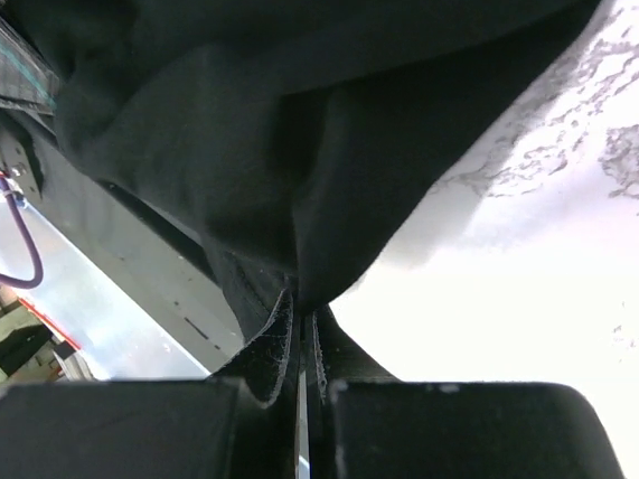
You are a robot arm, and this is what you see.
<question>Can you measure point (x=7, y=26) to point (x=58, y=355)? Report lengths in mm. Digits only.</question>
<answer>682</answer>
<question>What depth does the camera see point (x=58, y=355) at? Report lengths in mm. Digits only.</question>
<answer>699</answer>
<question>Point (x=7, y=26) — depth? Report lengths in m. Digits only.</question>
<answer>0.154</answer>
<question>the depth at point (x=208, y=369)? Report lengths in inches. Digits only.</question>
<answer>13.2</answer>
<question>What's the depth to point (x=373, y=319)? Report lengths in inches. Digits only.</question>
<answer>7.3</answer>
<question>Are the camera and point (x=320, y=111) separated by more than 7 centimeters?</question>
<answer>yes</answer>
